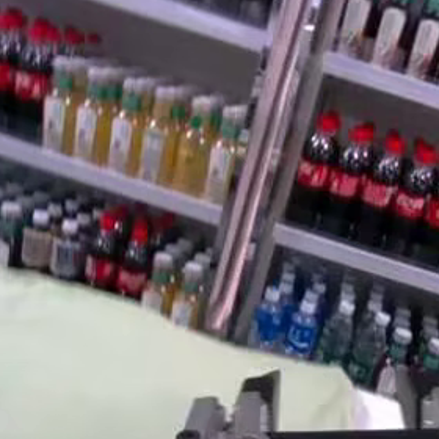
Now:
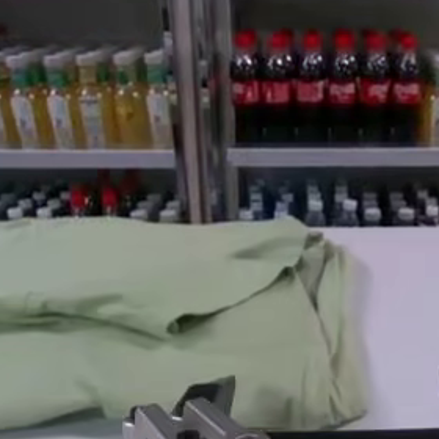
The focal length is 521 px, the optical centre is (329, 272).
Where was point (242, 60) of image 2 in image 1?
[319, 142]
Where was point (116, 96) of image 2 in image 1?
[183, 137]
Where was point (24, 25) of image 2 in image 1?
[120, 42]
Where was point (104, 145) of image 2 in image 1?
[154, 179]
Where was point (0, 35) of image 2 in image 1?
[93, 44]
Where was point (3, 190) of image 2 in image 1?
[40, 187]
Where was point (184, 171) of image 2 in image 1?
[225, 230]
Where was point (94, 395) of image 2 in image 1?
out of view
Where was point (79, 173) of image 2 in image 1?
[119, 197]
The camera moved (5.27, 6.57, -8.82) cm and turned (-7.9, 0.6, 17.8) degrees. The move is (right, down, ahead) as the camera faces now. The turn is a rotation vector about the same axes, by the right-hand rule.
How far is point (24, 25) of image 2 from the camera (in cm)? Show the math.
Match in image 1: (120, 42)
Lens distortion: small
Without the rotation = (120, 42) rotated by (7.9, -0.6, -17.8) degrees = (24, 34)
Disparity in y = 34 - 25 = 9 px, too small to triangulate
Estimated depth ≈ 131.8 cm
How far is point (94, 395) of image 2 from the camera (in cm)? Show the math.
Match in image 1: out of view, so can't triangulate
Estimated depth ≈ 26.1 cm
